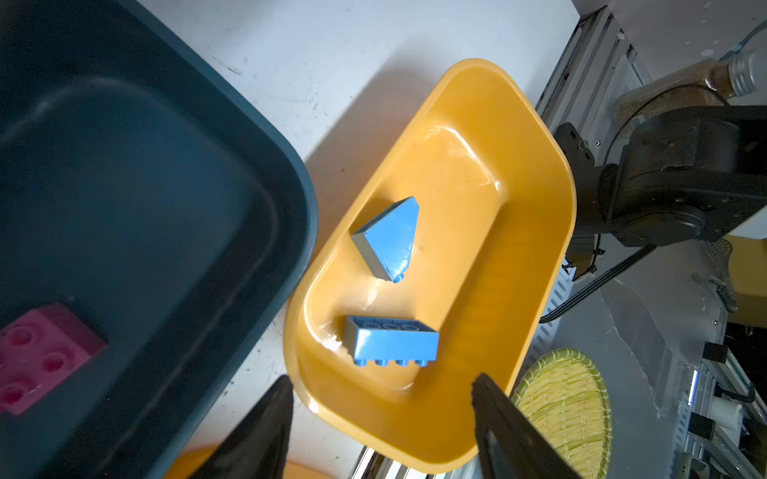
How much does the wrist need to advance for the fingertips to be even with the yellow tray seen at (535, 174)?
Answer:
18 cm
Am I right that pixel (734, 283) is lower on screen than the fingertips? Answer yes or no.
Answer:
no
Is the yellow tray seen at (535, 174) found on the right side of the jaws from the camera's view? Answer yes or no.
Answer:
yes
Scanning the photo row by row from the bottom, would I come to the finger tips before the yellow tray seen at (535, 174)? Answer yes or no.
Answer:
yes
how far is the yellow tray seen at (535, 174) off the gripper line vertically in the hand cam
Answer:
up by 2 cm
